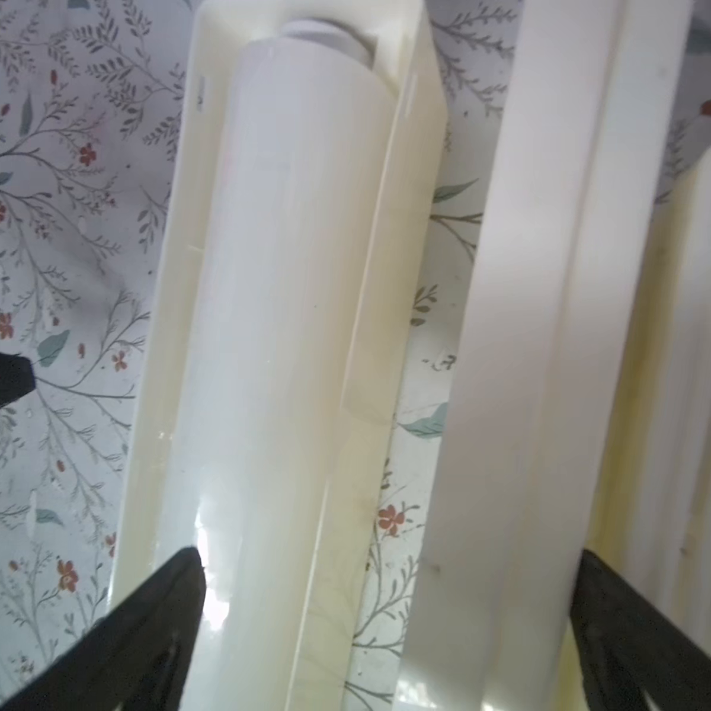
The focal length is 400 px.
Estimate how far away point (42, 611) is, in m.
0.259
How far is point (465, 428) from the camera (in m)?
0.088
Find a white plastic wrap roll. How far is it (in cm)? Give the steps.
Location: (308, 117)
Edge pixels: (187, 364), (341, 391)
Apparent span = sqrt((341 - 187)^2 + (391 - 364)^2) = 156 px
True span: about 5.5 cm
Distance = focal length * true span / apparent span = 400 * 5.5 / 156 = 14.1 cm
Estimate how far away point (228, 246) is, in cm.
13.5
